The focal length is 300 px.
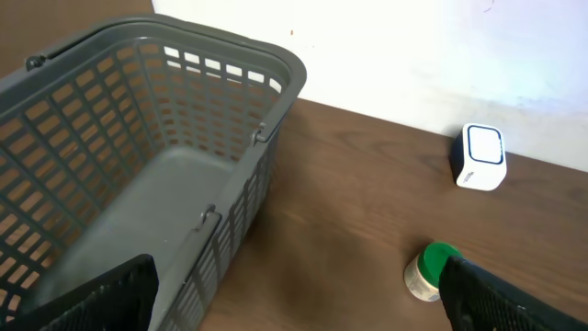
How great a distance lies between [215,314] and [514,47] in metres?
0.710

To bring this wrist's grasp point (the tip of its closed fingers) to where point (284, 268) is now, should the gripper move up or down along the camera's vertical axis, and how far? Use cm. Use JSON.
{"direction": "down", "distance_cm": 13.9}

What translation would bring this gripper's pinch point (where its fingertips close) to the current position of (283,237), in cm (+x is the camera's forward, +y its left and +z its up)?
(43.8, 2.2, -9.4)

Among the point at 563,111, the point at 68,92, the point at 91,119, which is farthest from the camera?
the point at 563,111

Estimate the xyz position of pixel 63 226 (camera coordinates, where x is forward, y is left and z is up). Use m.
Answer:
(0.434, 0.342, -0.090)

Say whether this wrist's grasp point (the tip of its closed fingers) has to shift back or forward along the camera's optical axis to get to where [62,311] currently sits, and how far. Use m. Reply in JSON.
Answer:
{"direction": "back", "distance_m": 0.035}

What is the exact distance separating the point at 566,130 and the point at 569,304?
0.369 meters

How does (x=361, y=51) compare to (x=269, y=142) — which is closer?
(x=269, y=142)

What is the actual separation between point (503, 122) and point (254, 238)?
609 millimetres

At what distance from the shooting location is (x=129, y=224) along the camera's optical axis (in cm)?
50.7

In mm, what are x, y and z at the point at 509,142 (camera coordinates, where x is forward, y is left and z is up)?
(705, -508, 54)

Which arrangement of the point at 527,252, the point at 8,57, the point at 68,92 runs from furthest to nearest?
the point at 527,252
the point at 8,57
the point at 68,92

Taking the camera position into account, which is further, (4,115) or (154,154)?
(154,154)

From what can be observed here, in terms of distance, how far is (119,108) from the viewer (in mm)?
470

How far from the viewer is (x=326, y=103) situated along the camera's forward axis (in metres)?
0.776

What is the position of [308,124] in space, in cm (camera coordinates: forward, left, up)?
(72.4, -2.9, 10.0)

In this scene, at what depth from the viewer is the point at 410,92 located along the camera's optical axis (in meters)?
0.687

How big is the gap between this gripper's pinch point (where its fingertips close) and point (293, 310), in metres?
0.409

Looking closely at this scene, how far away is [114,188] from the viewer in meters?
0.511

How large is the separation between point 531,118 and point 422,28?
32.2cm

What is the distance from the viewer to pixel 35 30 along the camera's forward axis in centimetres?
48.4

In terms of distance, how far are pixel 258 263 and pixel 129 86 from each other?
0.357 meters

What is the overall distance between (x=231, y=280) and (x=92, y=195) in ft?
0.847

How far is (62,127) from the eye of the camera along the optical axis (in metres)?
0.383

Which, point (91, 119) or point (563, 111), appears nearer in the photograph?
point (91, 119)

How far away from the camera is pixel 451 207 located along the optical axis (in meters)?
0.603

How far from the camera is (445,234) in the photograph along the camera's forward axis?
562 mm
